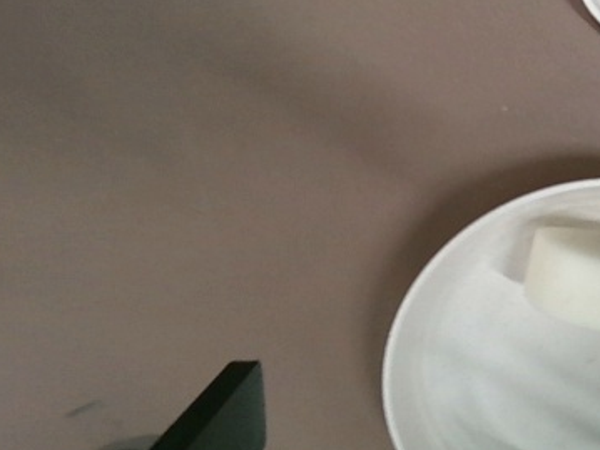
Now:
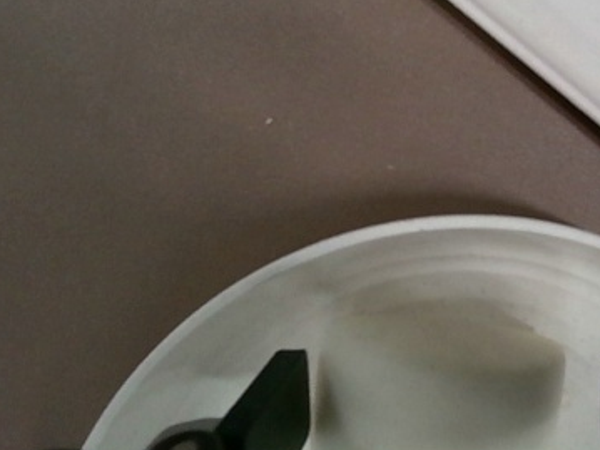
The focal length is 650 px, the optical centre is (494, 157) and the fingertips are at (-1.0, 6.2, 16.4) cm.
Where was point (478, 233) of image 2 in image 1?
out of view
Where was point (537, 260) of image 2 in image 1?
out of view
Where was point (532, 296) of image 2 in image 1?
out of view
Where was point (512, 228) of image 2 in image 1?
out of view
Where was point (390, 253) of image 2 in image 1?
[573, 195]
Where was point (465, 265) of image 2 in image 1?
out of view
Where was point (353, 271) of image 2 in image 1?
[550, 203]
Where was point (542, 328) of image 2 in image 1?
out of view
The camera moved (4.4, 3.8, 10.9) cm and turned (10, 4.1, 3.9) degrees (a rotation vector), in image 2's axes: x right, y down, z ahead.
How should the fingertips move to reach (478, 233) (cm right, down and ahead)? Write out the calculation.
Same point in image 1: out of view, so can't triangulate
Depth by eye ≈ 16.2 cm
Right of the camera = (x - centre x) * depth / focal length = (478 - 494) * 16.2 / 650 = -0.4 cm
Down from the camera = (y - centre y) * depth / focal length = (233 - 157) * 16.2 / 650 = 1.9 cm
From the fingertips = (right, down, depth) - fingertips = (-0.4, 1.9, 16.2) - (-1.0, 6.2, 16.4) = (0.6, -4.3, -0.2) cm
Is that point where the fingertips would close? no
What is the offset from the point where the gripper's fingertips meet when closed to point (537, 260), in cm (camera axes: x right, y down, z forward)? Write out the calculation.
Same point in image 1: out of view, so can't triangulate
Depth by eye ≈ 16.8 cm
Right of the camera = (x - centre x) * depth / focal length = (537 - 494) * 16.8 / 650 = 1.1 cm
Down from the camera = (y - centre y) * depth / focal length = (260 - 157) * 16.8 / 650 = 2.7 cm
From the fingertips = (right, down, depth) - fingertips = (1.1, 2.7, 16.8) - (-1.0, 6.2, 16.4) = (2.1, -3.5, 0.4) cm
Is that point where the fingertips would close? no
